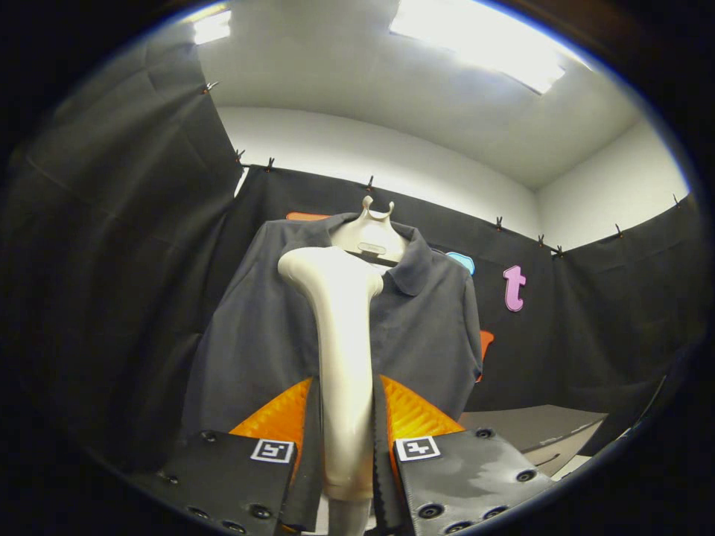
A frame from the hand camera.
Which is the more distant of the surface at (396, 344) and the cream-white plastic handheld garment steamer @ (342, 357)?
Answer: The surface at (396, 344)
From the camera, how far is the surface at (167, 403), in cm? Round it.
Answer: 60 cm
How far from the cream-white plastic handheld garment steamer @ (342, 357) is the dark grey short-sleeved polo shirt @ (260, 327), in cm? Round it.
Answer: 26 cm
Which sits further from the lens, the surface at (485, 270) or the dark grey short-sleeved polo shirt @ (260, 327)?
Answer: The surface at (485, 270)
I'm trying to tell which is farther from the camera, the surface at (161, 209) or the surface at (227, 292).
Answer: The surface at (161, 209)
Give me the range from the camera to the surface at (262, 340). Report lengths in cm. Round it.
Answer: 33 cm
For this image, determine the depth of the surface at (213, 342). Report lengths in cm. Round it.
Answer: 29 cm
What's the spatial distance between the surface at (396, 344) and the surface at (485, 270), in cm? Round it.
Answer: 107 cm
